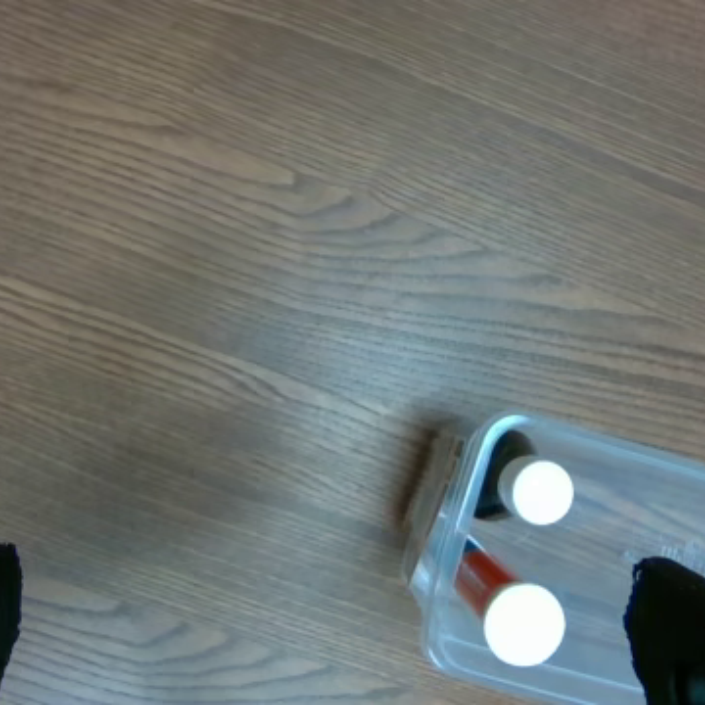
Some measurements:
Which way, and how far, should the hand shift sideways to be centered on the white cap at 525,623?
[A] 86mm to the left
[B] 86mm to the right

B

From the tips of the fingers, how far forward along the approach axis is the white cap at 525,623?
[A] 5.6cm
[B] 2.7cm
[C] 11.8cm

C

